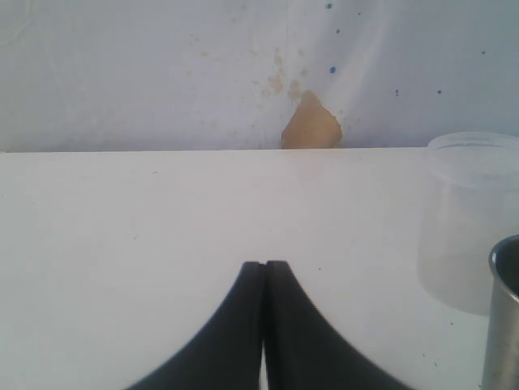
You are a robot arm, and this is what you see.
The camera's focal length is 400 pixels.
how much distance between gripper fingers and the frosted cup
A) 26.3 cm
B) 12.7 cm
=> A) 26.3 cm
